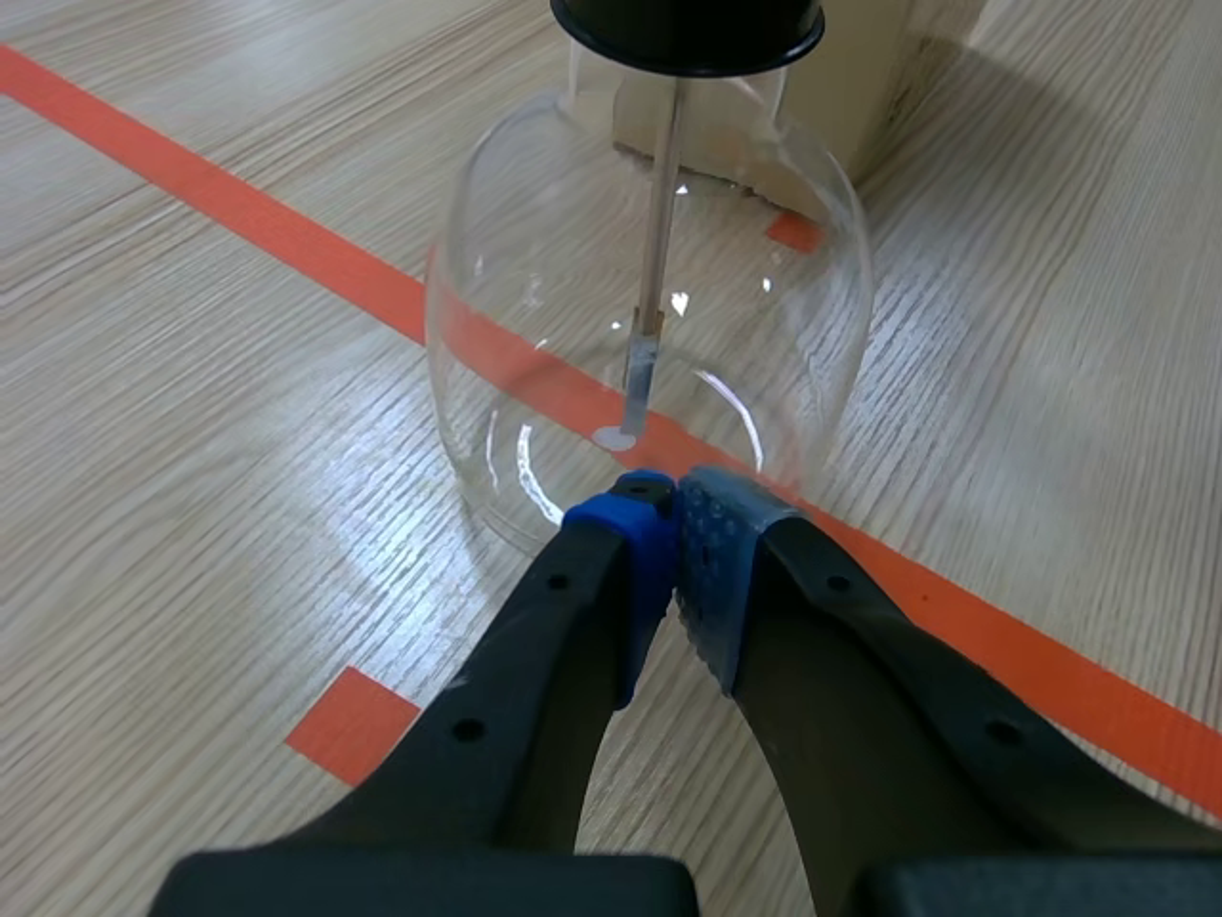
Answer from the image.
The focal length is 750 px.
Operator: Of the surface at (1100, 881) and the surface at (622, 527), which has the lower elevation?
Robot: surface at (622, 527)
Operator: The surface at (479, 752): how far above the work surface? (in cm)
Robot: 9.8
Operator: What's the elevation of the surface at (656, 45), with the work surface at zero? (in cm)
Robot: 11.7
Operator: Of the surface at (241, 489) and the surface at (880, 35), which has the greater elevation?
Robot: surface at (880, 35)
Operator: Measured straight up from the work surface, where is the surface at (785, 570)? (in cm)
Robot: 8.3
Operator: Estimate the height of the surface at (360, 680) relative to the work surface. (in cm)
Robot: 0.0
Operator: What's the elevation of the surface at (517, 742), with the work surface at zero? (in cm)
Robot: 9.7
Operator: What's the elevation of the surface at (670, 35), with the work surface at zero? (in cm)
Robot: 11.8
